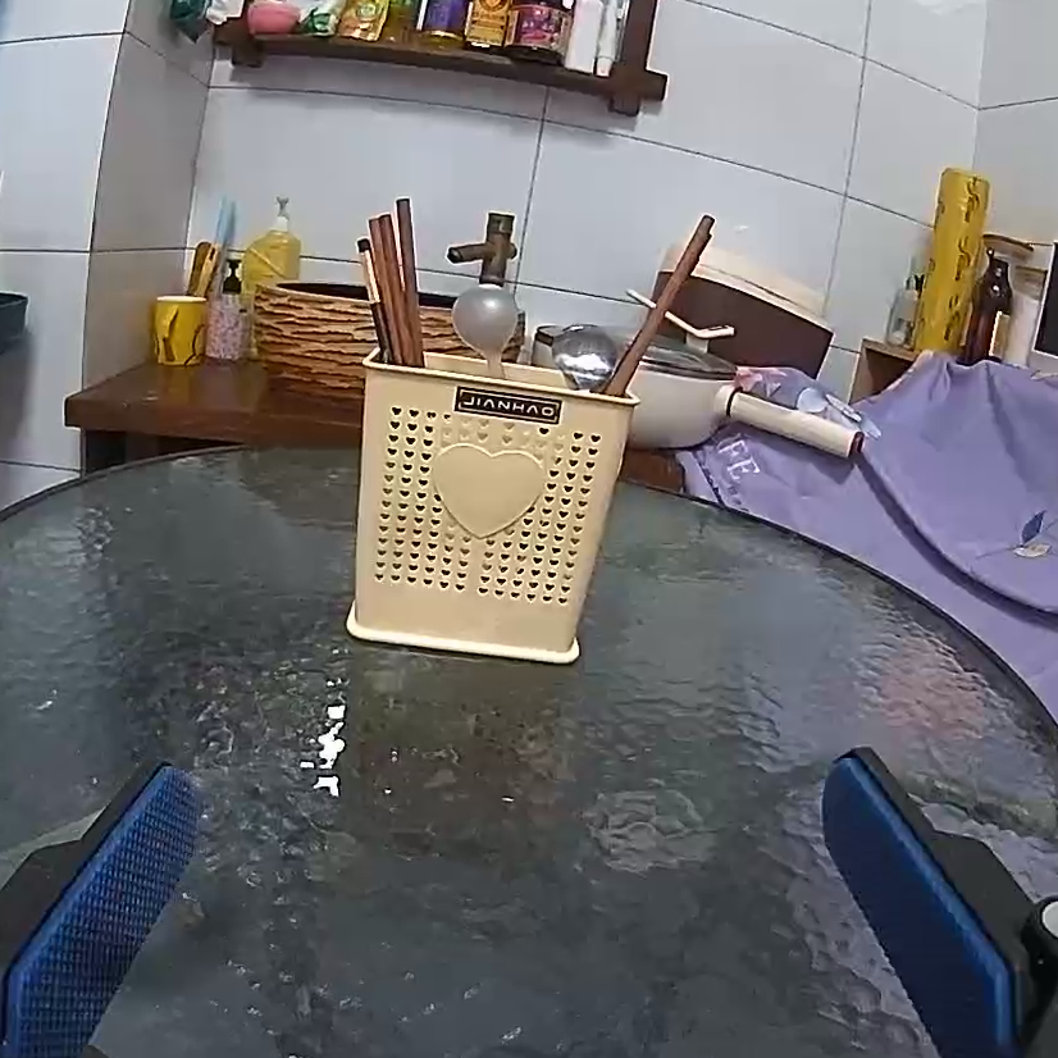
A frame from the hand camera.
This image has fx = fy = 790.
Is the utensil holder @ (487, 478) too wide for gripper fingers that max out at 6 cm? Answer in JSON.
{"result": true}

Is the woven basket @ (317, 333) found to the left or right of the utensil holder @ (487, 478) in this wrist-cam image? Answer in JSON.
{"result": "left"}

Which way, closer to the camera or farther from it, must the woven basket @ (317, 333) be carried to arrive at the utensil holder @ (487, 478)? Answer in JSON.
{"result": "closer"}

